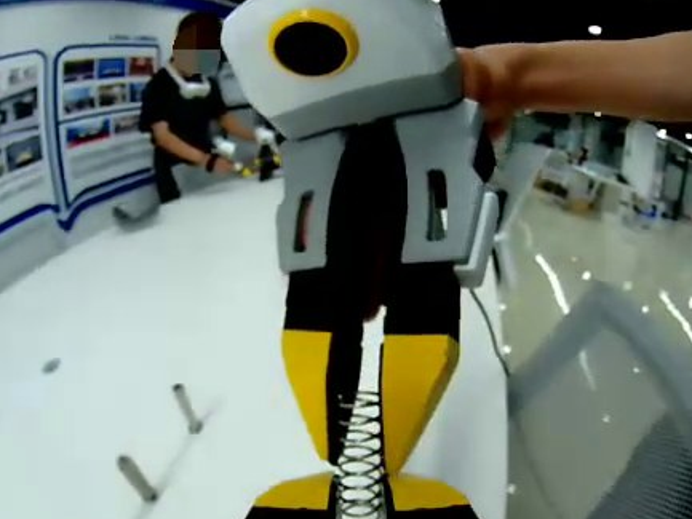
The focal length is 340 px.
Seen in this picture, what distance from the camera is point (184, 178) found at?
137.4cm

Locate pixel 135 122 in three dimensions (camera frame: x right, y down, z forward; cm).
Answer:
(-154.8, -109.4, 203.5)

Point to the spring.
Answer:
(358, 460)

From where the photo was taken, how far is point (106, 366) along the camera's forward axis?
35.6cm

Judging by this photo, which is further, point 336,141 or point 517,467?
point 517,467

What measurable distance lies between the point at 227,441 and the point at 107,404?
16.9 cm

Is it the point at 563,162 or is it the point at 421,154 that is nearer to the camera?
the point at 421,154

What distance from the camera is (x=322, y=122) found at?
0.406ft

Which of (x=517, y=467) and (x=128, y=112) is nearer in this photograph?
(x=517, y=467)

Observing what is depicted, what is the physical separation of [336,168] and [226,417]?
0.281 m

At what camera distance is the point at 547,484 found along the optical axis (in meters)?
0.216

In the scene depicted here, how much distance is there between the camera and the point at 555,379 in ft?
0.950

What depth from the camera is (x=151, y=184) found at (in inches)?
91.56

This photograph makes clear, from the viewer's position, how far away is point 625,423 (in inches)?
7.57

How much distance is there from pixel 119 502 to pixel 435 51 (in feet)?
1.206

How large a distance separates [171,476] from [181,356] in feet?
0.587

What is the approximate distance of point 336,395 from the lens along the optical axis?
0.105 meters

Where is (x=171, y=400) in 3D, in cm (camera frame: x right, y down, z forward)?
(-19.4, 14.7, 31.3)
